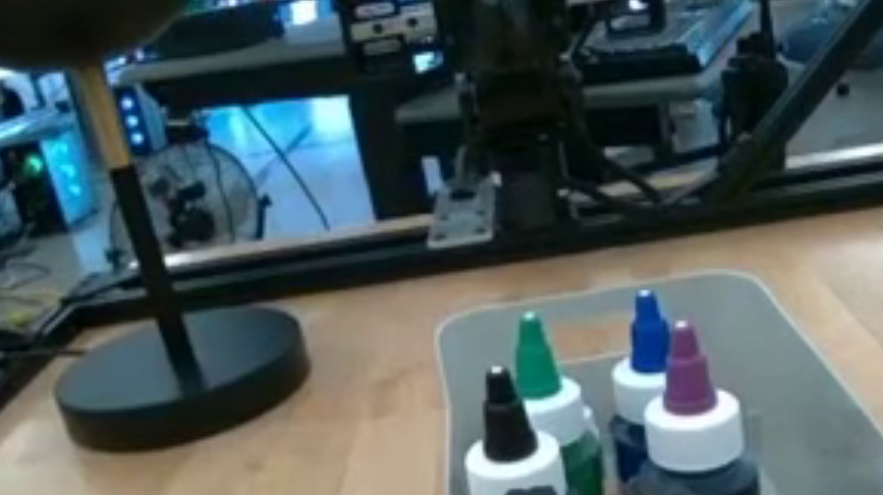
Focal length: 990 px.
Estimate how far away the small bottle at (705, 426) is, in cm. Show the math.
Actual span ≈ 2.7 cm
Edges: (649, 442), (741, 416)
Span in pixels = √((741 − 649)² + (442 − 416)²) = 96 px
Depth = focal length × actual span / span in pixels = 990 × 2.7 / 96 = 27.8 cm
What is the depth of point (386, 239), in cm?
80.8
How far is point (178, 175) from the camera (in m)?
3.419
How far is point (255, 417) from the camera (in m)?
0.582
